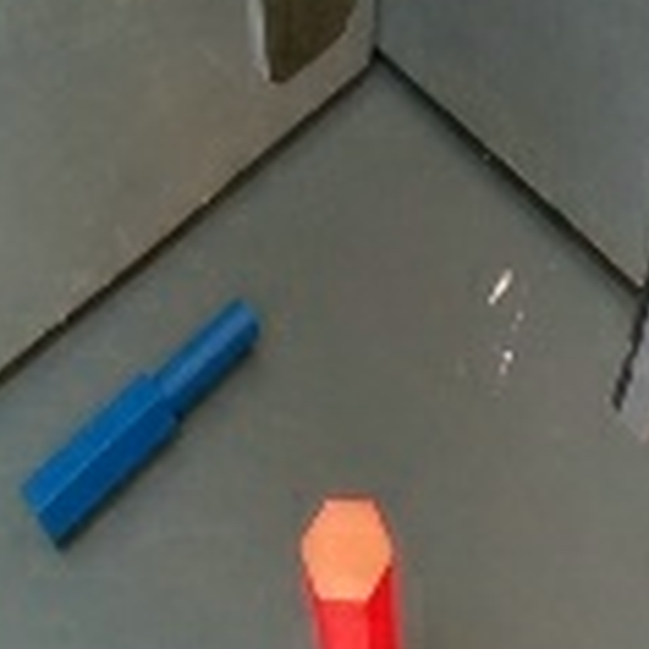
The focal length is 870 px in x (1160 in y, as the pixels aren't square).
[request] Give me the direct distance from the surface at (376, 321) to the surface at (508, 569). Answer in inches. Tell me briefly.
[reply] They're about 4.0 in apart.
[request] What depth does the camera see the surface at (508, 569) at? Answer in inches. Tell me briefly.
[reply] Close to 12.2 in.
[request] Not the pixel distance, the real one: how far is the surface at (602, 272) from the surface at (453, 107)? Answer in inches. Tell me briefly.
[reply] roughly 3.8 in
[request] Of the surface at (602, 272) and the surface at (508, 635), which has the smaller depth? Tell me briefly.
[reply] The surface at (508, 635).
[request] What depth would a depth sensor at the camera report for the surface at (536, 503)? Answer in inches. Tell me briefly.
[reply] It's 12.6 in away.
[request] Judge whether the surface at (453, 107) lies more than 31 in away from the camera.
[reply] No.
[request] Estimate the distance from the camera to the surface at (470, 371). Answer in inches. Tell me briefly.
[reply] Close to 13.9 in.
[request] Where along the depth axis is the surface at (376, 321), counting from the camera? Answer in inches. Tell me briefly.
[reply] The camera is 14.5 in from the surface at (376, 321).
